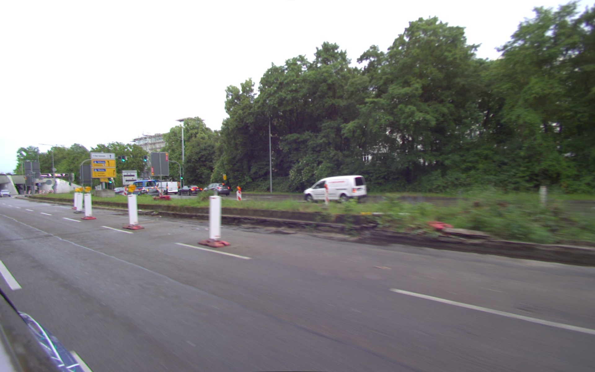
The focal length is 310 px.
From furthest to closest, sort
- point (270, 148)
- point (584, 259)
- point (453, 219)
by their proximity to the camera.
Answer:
point (270, 148), point (453, 219), point (584, 259)

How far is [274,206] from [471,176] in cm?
1816

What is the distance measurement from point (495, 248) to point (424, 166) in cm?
2440

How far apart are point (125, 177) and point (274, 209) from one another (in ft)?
242

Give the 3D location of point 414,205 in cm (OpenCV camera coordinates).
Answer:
(430, 70, 1096)

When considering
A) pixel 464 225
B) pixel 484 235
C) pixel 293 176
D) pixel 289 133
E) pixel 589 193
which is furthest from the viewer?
pixel 289 133

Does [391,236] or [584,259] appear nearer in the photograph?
[584,259]

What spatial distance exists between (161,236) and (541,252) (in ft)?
32.7

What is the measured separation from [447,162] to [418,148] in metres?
2.93

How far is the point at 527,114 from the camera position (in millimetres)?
21068

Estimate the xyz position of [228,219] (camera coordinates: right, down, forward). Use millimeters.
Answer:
(-2802, 1442, 13484)

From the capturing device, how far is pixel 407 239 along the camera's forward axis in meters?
8.32

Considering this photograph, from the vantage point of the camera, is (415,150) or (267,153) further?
(267,153)

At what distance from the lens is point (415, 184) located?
2965 centimetres

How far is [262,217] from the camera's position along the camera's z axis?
1253cm

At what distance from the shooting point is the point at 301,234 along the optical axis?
10324 mm

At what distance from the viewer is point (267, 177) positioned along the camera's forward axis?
4577cm

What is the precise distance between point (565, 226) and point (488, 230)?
1.69 m

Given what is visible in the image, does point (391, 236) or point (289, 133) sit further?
point (289, 133)

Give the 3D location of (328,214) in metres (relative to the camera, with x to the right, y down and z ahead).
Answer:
(1.20, 0.98, 10.57)

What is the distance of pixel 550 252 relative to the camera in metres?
6.41

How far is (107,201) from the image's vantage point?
84.1 feet

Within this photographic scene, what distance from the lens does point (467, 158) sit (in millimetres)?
25696
